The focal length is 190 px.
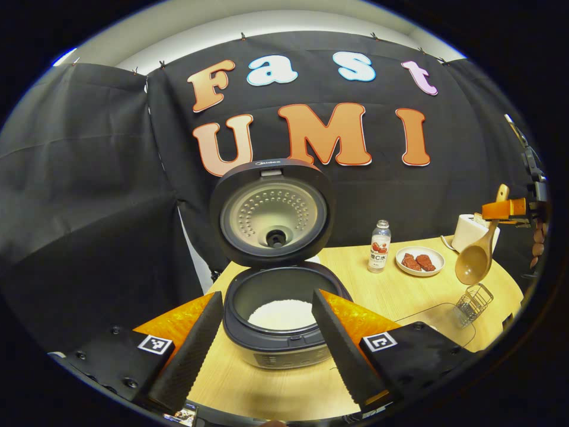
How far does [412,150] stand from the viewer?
0.619 m

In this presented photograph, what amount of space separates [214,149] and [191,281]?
2.989ft

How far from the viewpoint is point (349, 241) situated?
31.90 inches

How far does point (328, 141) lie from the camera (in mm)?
684

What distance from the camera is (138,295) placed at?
59.7cm

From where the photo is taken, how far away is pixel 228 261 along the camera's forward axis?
1100 millimetres

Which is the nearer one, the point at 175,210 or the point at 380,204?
the point at 380,204

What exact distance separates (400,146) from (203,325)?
0.862 meters

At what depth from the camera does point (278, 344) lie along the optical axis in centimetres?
20.4

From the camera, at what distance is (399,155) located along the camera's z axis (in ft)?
2.132

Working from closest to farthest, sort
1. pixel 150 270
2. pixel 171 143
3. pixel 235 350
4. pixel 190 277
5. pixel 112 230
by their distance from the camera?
pixel 235 350 → pixel 112 230 → pixel 150 270 → pixel 171 143 → pixel 190 277

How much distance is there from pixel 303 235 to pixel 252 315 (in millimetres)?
239

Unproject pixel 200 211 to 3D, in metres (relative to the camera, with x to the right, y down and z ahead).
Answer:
(-0.472, -0.015, 0.985)

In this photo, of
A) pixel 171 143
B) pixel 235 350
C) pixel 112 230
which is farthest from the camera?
pixel 171 143

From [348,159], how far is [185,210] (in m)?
0.883

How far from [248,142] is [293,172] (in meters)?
0.579

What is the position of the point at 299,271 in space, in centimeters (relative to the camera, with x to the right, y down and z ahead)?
(3.4, 14.5, 40.2)

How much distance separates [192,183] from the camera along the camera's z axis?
36.27 inches

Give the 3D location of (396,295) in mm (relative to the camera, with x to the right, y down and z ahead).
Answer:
(339, 264, 437)

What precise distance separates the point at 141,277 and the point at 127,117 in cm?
91.6

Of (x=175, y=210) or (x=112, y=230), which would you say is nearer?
(x=112, y=230)

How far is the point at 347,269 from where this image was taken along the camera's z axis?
625 millimetres

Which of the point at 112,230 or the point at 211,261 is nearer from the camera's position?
the point at 112,230
